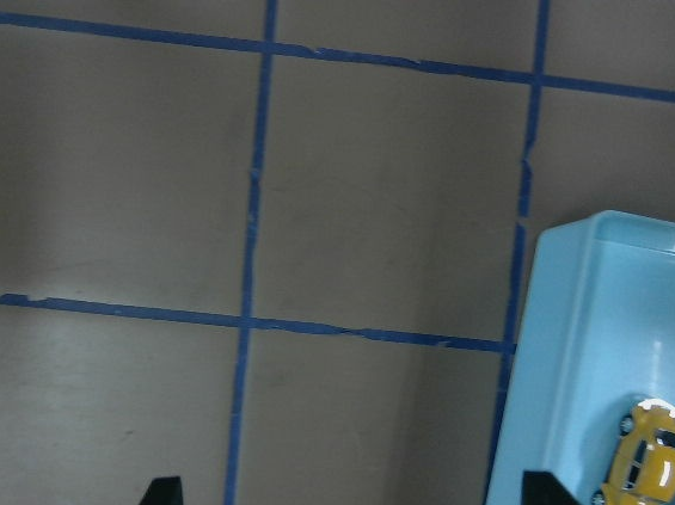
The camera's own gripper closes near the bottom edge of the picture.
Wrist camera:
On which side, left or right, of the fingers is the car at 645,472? Right, I think.
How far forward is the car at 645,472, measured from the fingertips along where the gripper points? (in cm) About 29.9 cm, forward only.
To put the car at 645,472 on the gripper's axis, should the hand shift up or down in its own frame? It's down.
